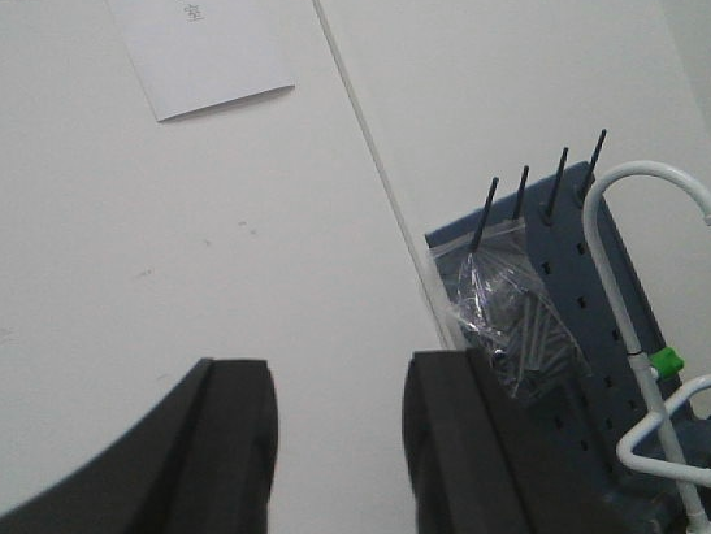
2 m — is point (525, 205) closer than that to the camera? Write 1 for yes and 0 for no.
1
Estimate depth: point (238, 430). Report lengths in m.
around 0.096 m
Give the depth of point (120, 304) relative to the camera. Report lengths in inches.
around 29.2 in
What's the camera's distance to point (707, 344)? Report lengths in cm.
around 128.3 cm
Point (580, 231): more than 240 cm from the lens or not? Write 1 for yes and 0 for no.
0
